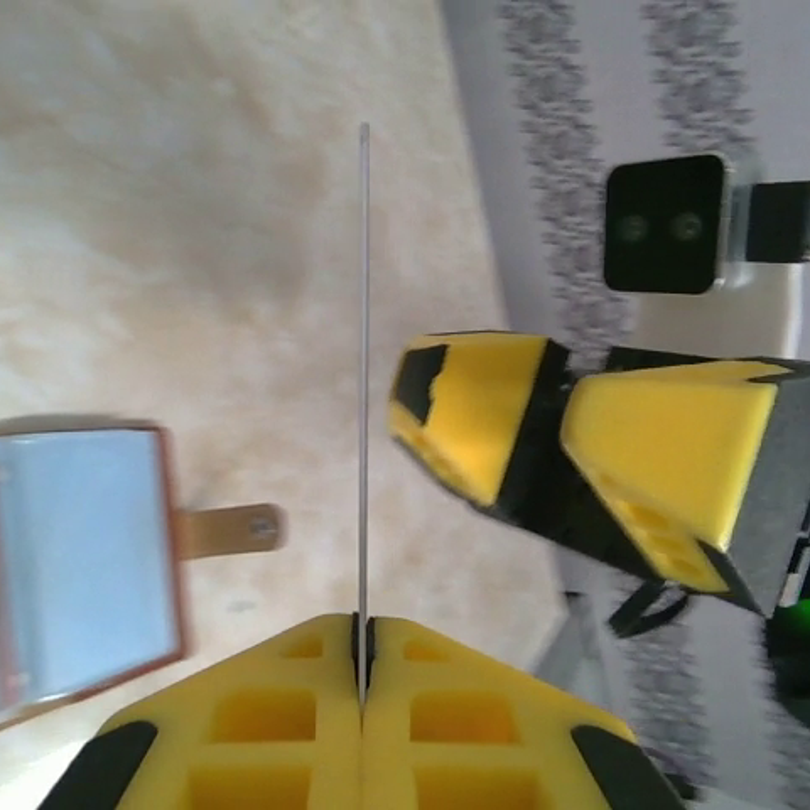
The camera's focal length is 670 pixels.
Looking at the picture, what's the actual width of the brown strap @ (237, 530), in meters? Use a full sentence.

In reality, the brown strap @ (237, 530) is 0.021 meters wide.

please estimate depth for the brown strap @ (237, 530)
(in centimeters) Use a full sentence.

The distance from the camera to the brown strap @ (237, 530) is 30.1 centimeters.

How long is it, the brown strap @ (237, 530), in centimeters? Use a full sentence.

The physical length of the brown strap @ (237, 530) comes to roughly 5.0 centimeters.

